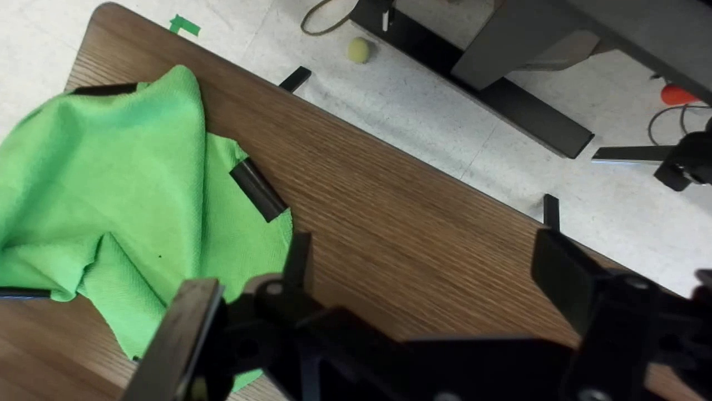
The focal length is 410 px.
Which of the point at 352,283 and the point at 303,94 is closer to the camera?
the point at 352,283

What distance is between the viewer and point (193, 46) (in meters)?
0.31

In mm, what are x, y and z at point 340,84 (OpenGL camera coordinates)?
(-44, 307, -1066)

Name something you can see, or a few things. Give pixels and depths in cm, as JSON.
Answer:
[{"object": "black strip", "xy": [259, 190], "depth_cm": 30.3}]

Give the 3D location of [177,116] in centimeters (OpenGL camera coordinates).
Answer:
(-12.9, 6.2, -29.4)

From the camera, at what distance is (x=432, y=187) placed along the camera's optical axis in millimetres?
308

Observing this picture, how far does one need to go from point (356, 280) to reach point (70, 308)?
24.4 cm

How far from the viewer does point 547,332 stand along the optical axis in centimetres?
31.2

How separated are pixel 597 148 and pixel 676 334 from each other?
0.98 metres

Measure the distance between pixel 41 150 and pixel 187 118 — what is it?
10.7 centimetres

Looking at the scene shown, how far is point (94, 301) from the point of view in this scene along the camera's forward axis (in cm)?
31.3

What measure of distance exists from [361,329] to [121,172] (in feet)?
0.95

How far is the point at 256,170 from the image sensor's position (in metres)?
0.30

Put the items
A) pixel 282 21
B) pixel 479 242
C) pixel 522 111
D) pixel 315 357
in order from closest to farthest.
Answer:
pixel 315 357 < pixel 479 242 < pixel 522 111 < pixel 282 21

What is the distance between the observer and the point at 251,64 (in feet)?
3.61

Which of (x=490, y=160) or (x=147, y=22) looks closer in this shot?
(x=147, y=22)

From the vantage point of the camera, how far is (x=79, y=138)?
0.999 ft

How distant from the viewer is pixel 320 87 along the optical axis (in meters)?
1.07
